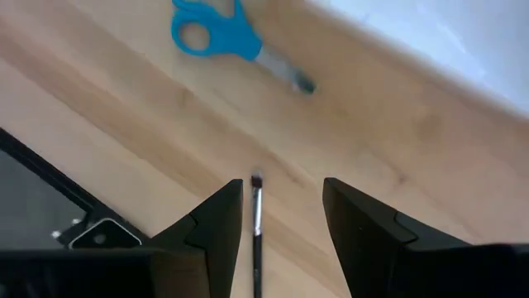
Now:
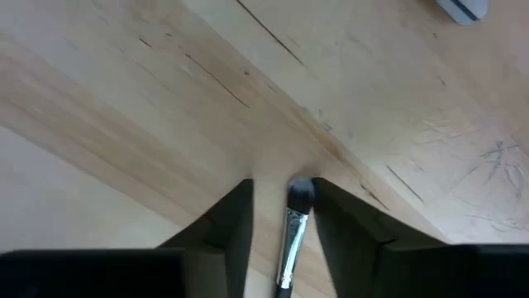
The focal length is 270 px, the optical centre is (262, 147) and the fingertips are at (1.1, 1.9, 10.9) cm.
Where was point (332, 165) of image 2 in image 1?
[268, 162]
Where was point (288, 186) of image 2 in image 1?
[250, 175]
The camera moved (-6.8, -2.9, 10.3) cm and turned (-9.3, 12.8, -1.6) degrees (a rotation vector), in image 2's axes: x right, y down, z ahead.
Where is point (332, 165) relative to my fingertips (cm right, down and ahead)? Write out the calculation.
In image 1: (268, 162)
Lens distortion: small
Without the rotation = (268, 162) rotated by (9.3, -12.8, 1.6) degrees = (207, 117)
Disparity in x = 207 - 332 = -125 px
Pixels from centre = 207 - 262 = -55 px
Depth = (focal length * move right - pixels from centre * move ahead) / disparity = (270 * (-6.8) - (-55) * 10.3) / (-125) = (-1836 - (-566.5)) / (-125) = -1269.5 / (-125) = 10.2 cm
Right of the camera = (x - centre x) * depth / focal length = (332 - 262) * 10.2 / 270 = 2.6 cm
Down from the camera = (y - centre y) * depth / focal length = (165 - 147) * 10.2 / 270 = 0.7 cm
Offset = (right, down, depth) - fingertips = (2.6, 0.7, 10.2) - (1.1, 1.9, 10.9) = (1.5, -1.2, -0.7) cm
Between the fingers? maybe
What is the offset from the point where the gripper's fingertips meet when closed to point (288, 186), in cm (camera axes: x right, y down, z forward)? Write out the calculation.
In image 1: (250, 175)
Lens distortion: small
Without the rotation = (250, 175) rotated by (9.3, -12.8, 1.6) degrees = (188, 130)
Disparity in x = 188 - 288 = -100 px
Pixels from centre = 188 - 262 = -74 px
Depth = (focal length * move right - pixels from centre * move ahead) / disparity = (270 * (-6.8) - (-74) * 10.3) / (-100) = (-1836 - (-762.2)) / (-100) = -1073.8 / (-100) = 10.7 cm
Right of the camera = (x - centre x) * depth / focal length = (288 - 262) * 10.7 / 270 = 1.0 cm
Down from the camera = (y - centre y) * depth / focal length = (186 - 147) * 10.7 / 270 = 1.5 cm
Offset = (right, down, depth) - fingertips = (1.0, 1.5, 10.7) - (1.1, 1.9, 10.9) = (-0.1, -0.4, -0.2) cm
Between the fingers? yes
